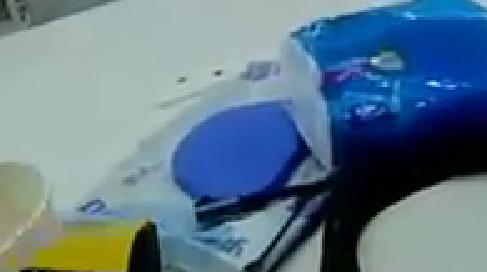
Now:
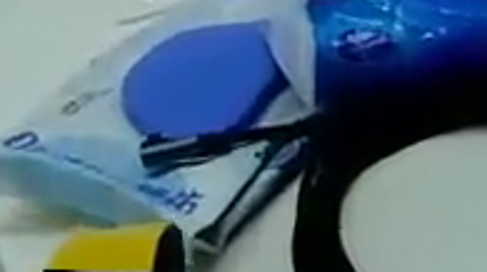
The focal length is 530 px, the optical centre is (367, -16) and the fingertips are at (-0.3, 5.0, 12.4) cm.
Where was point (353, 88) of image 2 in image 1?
[362, 151]
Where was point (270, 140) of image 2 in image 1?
[299, 196]
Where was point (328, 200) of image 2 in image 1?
[348, 239]
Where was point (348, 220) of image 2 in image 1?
[365, 253]
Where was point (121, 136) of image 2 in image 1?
[176, 200]
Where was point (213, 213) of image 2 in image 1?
[256, 253]
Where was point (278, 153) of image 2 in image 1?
[305, 205]
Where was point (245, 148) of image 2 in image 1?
[279, 203]
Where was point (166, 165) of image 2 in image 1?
[215, 220]
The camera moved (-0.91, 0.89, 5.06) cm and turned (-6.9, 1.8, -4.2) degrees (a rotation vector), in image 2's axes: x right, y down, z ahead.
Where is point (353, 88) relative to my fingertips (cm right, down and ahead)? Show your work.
In image 1: (362, 151)
Lens distortion: small
Without the rotation = (362, 151) rotated by (6.9, -1.8, 4.2) degrees = (336, 82)
Shift in x = 336 − 353 = -17 px
Pixels from centre = 336 − 367 = -31 px
Depth = (focal length × move right − pixels from centre × move ahead) ÷ shift = (530 × (-0.91) − (-31) × 5.06) ÷ (-17) = (-482.3 − (-156.86)) ÷ (-17) = -325.44 ÷ (-17) = 19.1 cm
Right of the camera = (x − centre x) × depth ÷ focal length = (353 − 367) × 19.1 ÷ 530 = -0.5 cm
Down from the camera = (y − centre y) × depth ÷ focal length = (88 − (-16)) × 19.1 ÷ 530 = 3.7 cm
From the fingertips = (right, down, depth) − fingertips = (-0.5, 3.7, 19.1) − (-0.3, 5.0, 12.4) = (-0.2, -1.3, 6.7) cm
Is that point where the fingertips would close? no
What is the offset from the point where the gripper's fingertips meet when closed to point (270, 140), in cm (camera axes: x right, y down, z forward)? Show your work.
In image 1: (299, 196)
Lens distortion: too large to triangulate
Depth by eye ≈ 19.7 cm
Right of the camera ≈ -3.7 cm
Down from the camera ≈ 6.1 cm
From the fingertips = (right, down, depth) − fingertips = (-3.7, 6.1, 19.7) − (-0.3, 5.0, 12.4) = (-3.4, 1.1, 7.3) cm
Is that point where the fingertips would close? no
